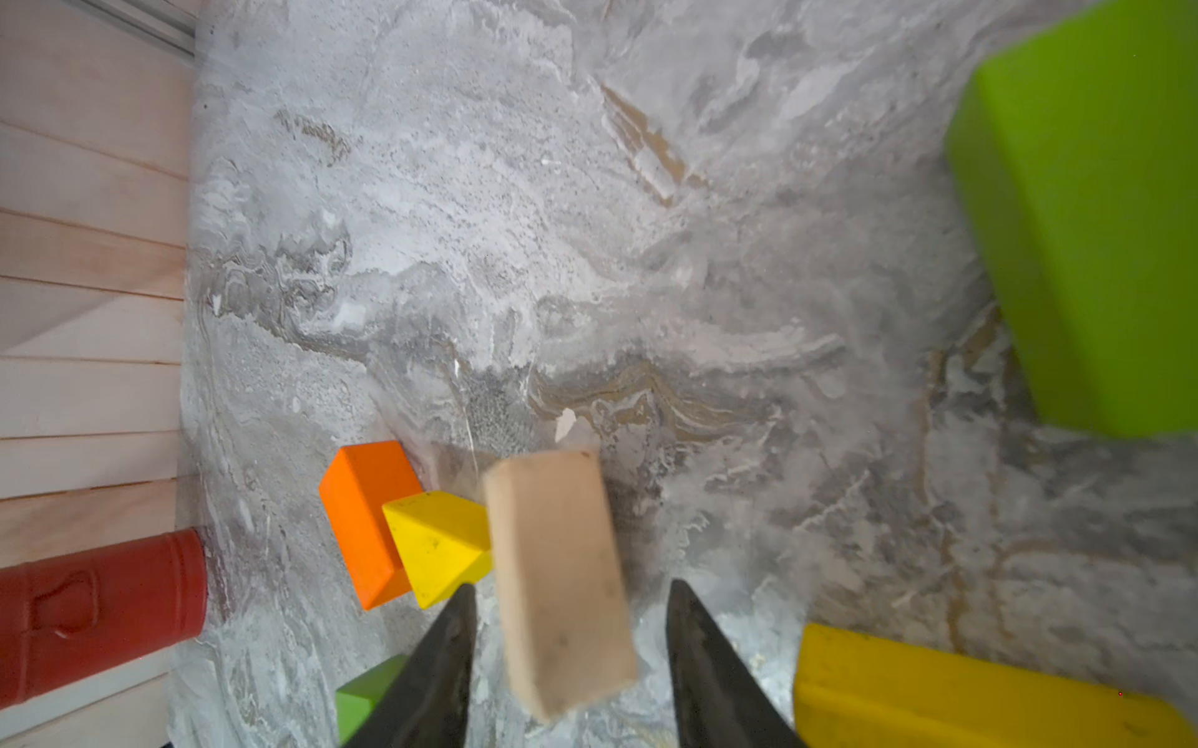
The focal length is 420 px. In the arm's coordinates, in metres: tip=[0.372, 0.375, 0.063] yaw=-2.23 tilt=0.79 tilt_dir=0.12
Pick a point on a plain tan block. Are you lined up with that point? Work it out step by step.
Plain tan block: at (563, 603)
Going straight down, the gripper lands at: (659, 551)
Error right in the picture ≈ -0.011 m
Error up in the picture ≈ -0.004 m
Picture right, in the arm's axes = (cos(yaw), sin(yaw)) = (cos(-2.23), sin(-2.23)) = (-0.612, -0.790)
Picture up, in the arm's axes = (-sin(yaw), cos(yaw)) = (0.790, -0.612)
Move = error right × picture right + error up × picture up = -0.011 × (-0.612, -0.790) + (-0.004) × (0.790, -0.612) = (0.004, 0.011) m
New position = tip + move = (0.372, 0.375) + (0.004, 0.011) = (0.376, 0.386) m
Length of the move = √(0.004² + 0.011²) = 0.012 m
Lined up (within 0.02 m)? 0.012 < 0.02, so yes
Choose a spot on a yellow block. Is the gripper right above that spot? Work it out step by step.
Yellow block: at (880, 692)
Going straight down, the gripper lands at: (659, 551)
Error right in the picture ≈ 0.055 m
Error up in the picture ≈ -0.009 m
Picture right, in the arm's axes = (cos(yaw), sin(yaw)) = (cos(-2.23), sin(-2.23)) = (-0.612, -0.790)
Picture up, in the arm's axes = (-sin(yaw), cos(yaw)) = (0.790, -0.612)
Move = error right × picture right + error up × picture up = 0.055 × (-0.612, -0.790) + (-0.009) × (0.790, -0.612) = (-0.041, -0.038) m
New position = tip + move = (0.372, 0.375) + (-0.041, -0.038) = (0.331, 0.337) m
Length of the move = √((-0.041)² + (-0.038)²) = 0.056 m
Lined up (within 0.02 m)? 0.056 ≥ 0.02, so no
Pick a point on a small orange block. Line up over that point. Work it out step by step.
Small orange block: at (368, 476)
Going straight down, the gripper lands at: (659, 551)
Error right in the picture ≈ -0.124 m
Error up in the picture ≈ 0.013 m
Picture right, in the arm's axes = (cos(yaw), sin(yaw)) = (cos(-2.23), sin(-2.23)) = (-0.612, -0.790)
Picture up, in the arm's axes = (-sin(yaw), cos(yaw)) = (0.790, -0.612)
Move = error right × picture right + error up × picture up = -0.124 × (-0.612, -0.790) + 0.013 × (0.790, -0.612) = (0.086, 0.090) m
New position = tip + move = (0.372, 0.375) + (0.086, 0.090) = (0.458, 0.465) m
Length of the move = √(0.086² + 0.090²) = 0.124 m
Lined up before moving (within 0.02 m)? 0.124 ≥ 0.02, so no
